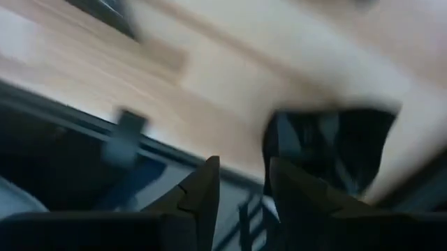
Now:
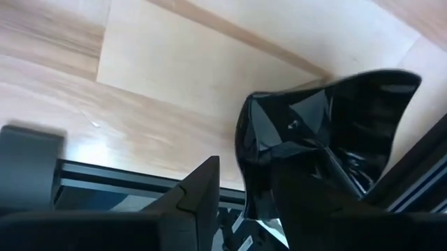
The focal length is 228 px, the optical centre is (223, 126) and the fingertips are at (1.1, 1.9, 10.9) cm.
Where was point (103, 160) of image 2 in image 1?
[166, 138]
